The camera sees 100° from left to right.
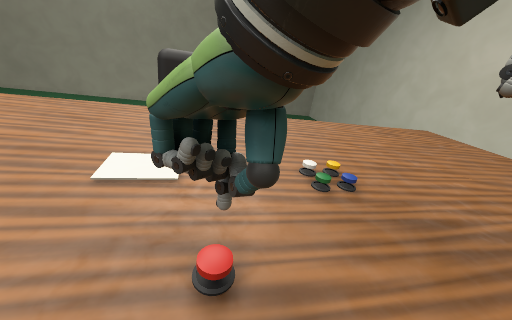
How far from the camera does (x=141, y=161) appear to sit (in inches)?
16.21

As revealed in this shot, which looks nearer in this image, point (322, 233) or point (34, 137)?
point (322, 233)

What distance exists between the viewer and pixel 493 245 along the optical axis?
33.9 centimetres

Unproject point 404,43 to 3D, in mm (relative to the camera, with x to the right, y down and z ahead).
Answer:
(2110, -1655, 3084)

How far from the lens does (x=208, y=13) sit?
4.210 metres

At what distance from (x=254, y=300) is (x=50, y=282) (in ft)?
0.611

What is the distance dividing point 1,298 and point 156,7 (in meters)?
5.064

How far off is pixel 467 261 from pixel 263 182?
0.351 meters

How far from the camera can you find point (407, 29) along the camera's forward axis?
3046 millimetres

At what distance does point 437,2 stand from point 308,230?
0.268 m

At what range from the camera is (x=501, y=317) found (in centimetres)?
22.8

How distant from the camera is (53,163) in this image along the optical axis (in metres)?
0.374

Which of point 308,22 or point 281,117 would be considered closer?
point 308,22

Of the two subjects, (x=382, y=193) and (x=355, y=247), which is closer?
(x=355, y=247)

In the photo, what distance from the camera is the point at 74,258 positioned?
220mm

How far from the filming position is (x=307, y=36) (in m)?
0.069

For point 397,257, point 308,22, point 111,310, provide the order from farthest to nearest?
point 397,257 > point 111,310 > point 308,22

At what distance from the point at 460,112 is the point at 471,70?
1.444 ft

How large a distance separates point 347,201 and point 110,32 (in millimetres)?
5180

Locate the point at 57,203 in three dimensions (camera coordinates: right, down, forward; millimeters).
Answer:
(-263, 58, 288)

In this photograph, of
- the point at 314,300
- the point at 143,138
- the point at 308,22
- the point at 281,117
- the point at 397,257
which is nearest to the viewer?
the point at 308,22

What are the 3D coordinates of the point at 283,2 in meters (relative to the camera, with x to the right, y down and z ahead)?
(0.008, -0.046, 0.064)

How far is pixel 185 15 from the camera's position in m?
4.139
